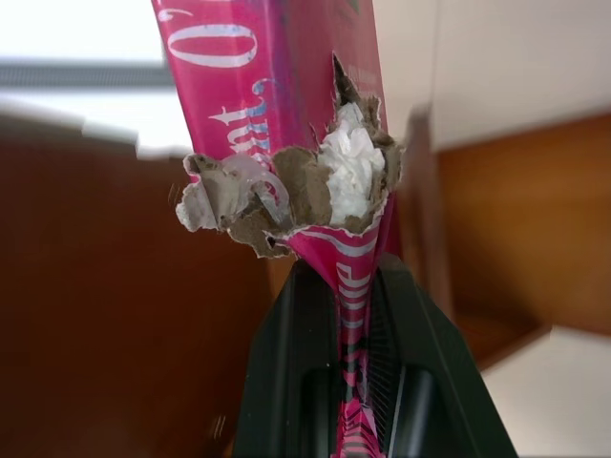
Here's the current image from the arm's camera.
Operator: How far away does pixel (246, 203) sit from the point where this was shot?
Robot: The camera is 0.066 metres from pixel (246, 203).
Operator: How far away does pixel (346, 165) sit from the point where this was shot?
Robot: The camera is 0.064 metres from pixel (346, 165).
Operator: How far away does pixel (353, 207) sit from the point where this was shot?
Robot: The camera is 0.064 metres from pixel (353, 207).
